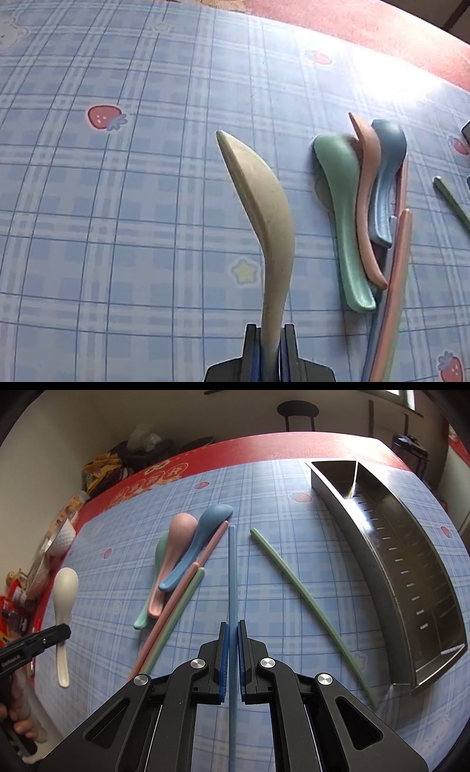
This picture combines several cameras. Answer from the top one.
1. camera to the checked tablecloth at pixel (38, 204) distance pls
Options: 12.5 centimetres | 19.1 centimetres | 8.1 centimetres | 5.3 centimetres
19.1 centimetres
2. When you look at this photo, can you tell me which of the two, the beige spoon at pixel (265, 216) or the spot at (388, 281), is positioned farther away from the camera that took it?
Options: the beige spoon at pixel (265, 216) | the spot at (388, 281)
the spot at (388, 281)
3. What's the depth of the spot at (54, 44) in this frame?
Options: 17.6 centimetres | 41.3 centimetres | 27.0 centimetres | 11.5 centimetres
27.0 centimetres
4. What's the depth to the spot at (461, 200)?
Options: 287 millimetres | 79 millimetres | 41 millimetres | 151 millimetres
287 millimetres
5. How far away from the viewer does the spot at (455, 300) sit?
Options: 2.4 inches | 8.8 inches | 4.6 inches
8.8 inches
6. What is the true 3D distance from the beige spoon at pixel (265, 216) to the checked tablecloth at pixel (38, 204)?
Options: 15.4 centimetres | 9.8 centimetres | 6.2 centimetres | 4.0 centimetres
15.4 centimetres
